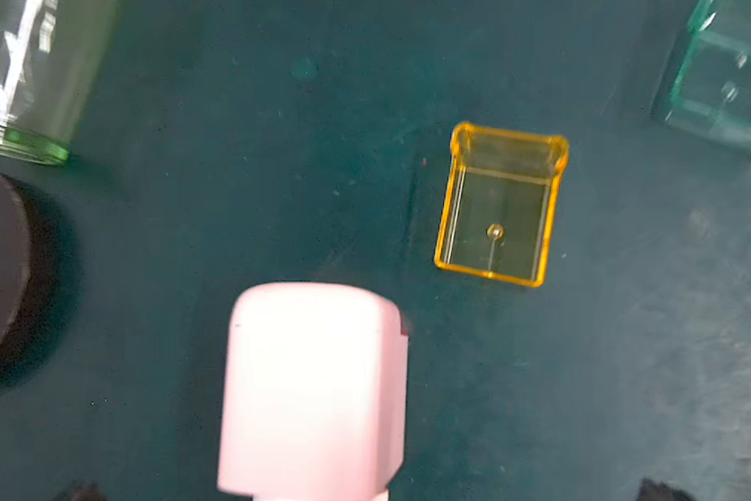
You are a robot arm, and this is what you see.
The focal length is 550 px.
is the yellow pencil sharpener @ 505,176 over 100 millimetres wide
Return a boolean.
false
For my depth test, please say which of the yellow pencil sharpener @ 505,176 and the pink sharpener @ 316,338 is the farther object.
the yellow pencil sharpener
